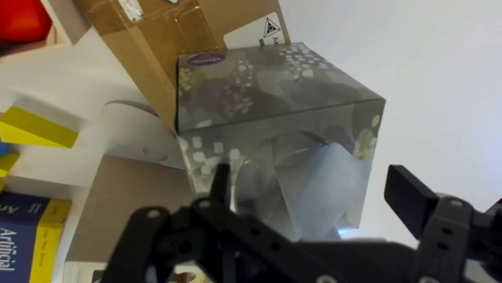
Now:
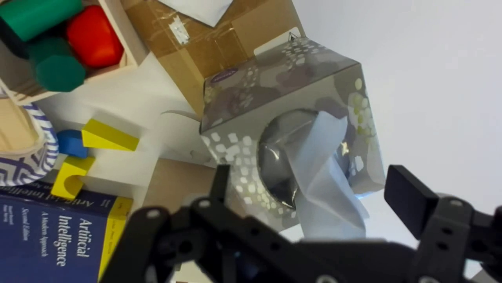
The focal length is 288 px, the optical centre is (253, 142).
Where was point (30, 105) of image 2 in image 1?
out of view
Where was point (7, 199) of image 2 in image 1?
out of view
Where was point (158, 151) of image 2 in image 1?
[103, 147]
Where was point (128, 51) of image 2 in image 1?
[57, 24]
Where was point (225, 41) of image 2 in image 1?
[189, 22]
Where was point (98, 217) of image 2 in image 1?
[25, 226]
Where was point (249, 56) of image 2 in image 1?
[218, 43]
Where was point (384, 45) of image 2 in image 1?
[364, 40]
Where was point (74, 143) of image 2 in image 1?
out of view
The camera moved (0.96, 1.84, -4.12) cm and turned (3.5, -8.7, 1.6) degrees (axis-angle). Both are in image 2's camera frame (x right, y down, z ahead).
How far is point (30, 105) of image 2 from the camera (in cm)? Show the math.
In image 1: out of view, so can't triangulate
Estimated depth ≈ 30.9 cm
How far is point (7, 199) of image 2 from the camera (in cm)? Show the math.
In image 1: out of view, so can't triangulate
Estimated depth ≈ 36.6 cm
